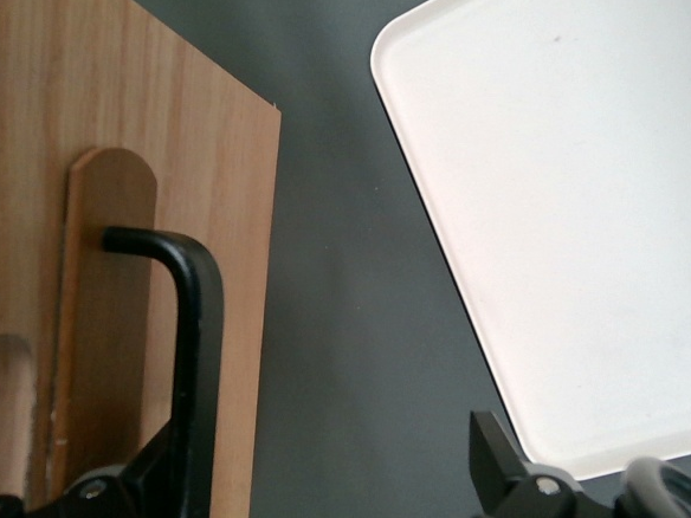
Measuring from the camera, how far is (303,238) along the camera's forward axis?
0.403m

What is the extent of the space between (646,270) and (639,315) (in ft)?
0.109

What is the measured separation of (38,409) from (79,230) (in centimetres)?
4.6

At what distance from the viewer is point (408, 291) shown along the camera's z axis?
1.235 ft

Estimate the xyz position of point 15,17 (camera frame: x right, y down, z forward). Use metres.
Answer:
(-0.076, -0.056, 0.107)

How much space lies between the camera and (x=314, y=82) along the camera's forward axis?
39.5cm

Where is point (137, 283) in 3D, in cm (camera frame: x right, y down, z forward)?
(-6.4, 0.7, 14.1)

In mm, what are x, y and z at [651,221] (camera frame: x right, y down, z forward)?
(222, -27, 321)

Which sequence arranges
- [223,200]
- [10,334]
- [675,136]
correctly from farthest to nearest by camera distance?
[675,136] → [223,200] → [10,334]

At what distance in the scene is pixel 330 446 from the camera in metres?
0.400

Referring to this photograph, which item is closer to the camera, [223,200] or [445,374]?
[223,200]

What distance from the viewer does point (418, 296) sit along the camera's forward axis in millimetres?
374

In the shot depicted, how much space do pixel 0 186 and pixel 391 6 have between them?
1.148 ft

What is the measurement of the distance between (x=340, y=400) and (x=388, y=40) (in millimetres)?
306

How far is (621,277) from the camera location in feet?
1.074

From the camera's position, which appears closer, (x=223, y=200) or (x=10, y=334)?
(x=10, y=334)

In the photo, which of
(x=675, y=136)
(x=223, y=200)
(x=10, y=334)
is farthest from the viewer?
(x=675, y=136)

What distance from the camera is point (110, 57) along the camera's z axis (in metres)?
0.132

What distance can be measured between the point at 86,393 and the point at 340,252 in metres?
0.280

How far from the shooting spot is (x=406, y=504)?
381 millimetres

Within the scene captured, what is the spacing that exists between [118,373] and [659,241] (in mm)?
350

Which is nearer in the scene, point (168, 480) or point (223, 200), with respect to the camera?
point (168, 480)

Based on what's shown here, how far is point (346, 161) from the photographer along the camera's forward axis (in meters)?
0.389
